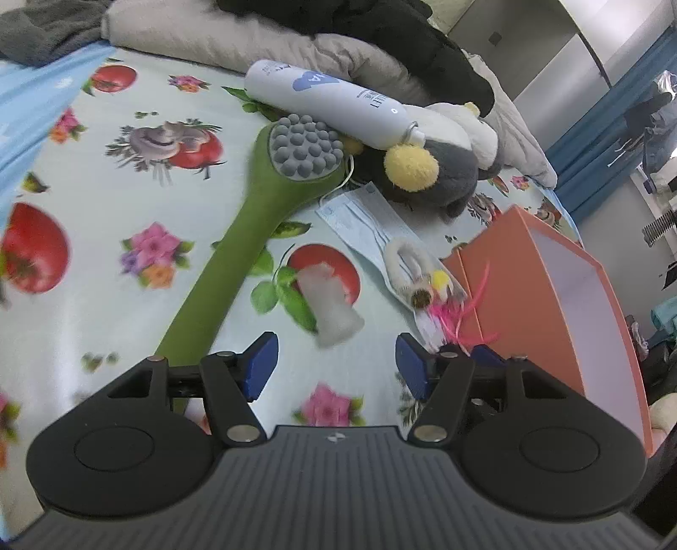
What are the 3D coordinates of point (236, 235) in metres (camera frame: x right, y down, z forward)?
(-0.076, -0.023, 0.230)

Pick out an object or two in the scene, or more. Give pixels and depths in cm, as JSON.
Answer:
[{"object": "translucent white squishy toy", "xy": [330, 303], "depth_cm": 25.0}, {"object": "long green massage brush", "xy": [254, 229], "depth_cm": 24.3}, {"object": "white lotion bottle", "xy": [334, 102], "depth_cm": 30.3}, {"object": "face mask", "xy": [360, 220], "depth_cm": 32.9}, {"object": "box", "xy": [550, 305], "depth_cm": 22.5}, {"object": "grey plush penguin", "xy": [427, 169], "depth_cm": 29.5}]

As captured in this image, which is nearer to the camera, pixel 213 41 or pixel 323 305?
pixel 323 305

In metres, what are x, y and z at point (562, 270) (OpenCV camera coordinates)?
(0.344, 0.007, 0.400)

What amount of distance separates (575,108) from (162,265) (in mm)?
2601

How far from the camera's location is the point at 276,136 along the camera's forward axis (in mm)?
279

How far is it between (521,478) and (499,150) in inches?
19.40

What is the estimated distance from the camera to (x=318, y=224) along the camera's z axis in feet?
1.02

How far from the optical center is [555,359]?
20.8 centimetres

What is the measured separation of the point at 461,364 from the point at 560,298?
0.52 m

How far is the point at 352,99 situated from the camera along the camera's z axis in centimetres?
29.7

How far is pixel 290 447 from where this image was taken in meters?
0.06

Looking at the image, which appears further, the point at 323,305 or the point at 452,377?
the point at 323,305

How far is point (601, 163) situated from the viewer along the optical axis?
63.19 inches

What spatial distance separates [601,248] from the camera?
5.896ft

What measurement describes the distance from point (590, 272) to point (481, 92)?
377 mm

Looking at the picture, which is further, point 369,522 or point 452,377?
point 452,377

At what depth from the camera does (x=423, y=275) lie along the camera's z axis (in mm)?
305
